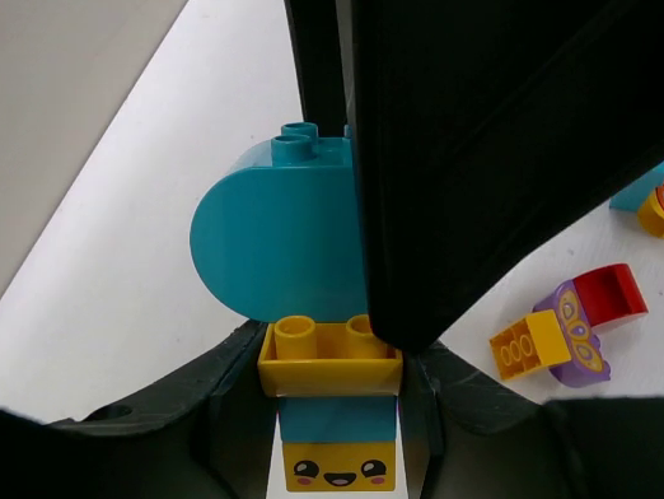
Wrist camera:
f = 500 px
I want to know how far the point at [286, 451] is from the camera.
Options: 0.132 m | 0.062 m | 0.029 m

0.132 m

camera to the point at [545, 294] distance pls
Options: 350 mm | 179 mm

350 mm

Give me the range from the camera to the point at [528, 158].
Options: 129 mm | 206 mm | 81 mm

81 mm

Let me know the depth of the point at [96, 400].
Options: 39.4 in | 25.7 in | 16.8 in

16.8 in

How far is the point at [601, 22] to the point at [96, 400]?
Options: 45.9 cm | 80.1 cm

45.9 cm

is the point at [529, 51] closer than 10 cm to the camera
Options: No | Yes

Yes

